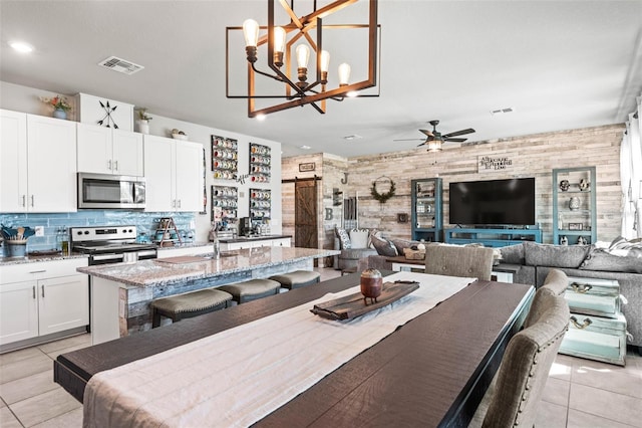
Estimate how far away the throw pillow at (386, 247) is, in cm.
471.5
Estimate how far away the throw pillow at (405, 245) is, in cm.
462.5
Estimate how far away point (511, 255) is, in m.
3.828
